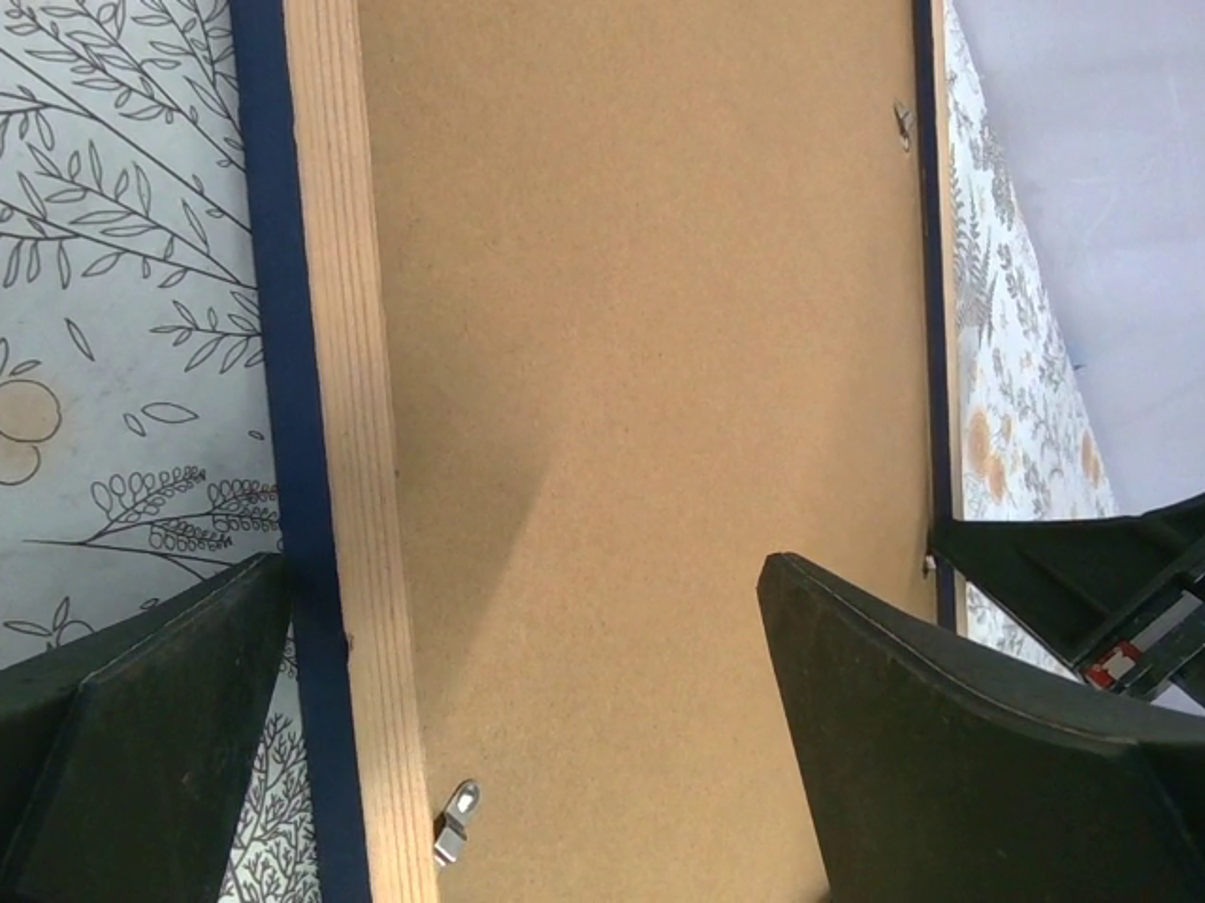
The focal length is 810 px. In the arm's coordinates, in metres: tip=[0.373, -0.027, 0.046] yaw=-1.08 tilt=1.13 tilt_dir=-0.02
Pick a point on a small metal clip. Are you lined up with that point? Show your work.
Small metal clip: pixel (462, 807)
Spot straight below the gripper: (434, 554)
Gap right in the image ≈ 0.009 m
Gap up in the image ≈ -0.055 m
Image right, in the arm's axes = (cos(yaw), sin(yaw)) = (cos(-1.08), sin(-1.08)) = (0.471, -0.882)
Image up, in the arm's axes = (-sin(yaw), cos(yaw)) = (0.882, 0.471)
Move = gap right * image right + gap up * image up = 0.009 * (0.471, -0.882) + (-0.055) * (0.882, 0.471) = (-0.044, -0.034) m
Goal = tip + move = (0.373, -0.027) + (-0.044, -0.034) = (0.329, -0.061) m
Distance to move = sqrt((-0.044)^2 + (-0.034)^2) = 0.056 m
Lined up (within 0.02 m)? 0.056 >= 0.02, so no
